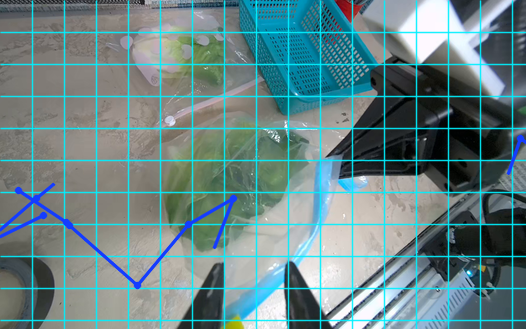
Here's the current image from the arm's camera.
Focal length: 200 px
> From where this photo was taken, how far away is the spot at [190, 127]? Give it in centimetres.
37.8
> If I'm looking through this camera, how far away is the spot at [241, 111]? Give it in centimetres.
42.8
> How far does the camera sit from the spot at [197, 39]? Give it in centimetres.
35.2
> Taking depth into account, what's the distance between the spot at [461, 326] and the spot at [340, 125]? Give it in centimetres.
43.9
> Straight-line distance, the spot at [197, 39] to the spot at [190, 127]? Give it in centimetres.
15.0
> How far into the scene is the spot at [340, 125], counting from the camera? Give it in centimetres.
50.2
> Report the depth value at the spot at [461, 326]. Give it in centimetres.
41.3
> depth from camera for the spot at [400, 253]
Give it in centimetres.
43.6
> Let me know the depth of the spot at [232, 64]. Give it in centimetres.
46.4
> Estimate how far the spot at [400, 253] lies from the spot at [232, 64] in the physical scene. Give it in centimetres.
53.5
